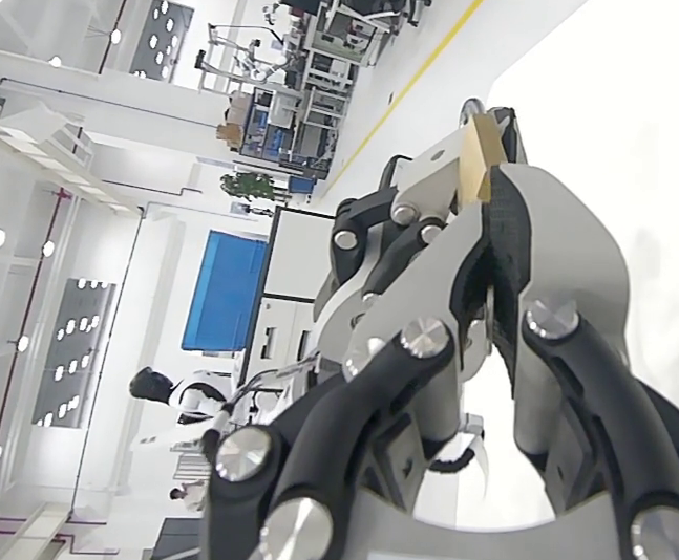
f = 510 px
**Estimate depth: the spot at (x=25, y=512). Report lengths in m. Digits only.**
6.59

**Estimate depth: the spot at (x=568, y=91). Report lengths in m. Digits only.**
0.41

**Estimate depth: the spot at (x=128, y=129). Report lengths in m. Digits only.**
4.71

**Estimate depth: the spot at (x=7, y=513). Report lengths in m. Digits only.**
6.54

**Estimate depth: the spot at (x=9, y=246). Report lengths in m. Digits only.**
5.71

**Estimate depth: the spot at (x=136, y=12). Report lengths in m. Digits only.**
6.07

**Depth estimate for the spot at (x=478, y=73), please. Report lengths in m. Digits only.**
2.46

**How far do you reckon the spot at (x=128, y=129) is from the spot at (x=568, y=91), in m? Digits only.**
4.91

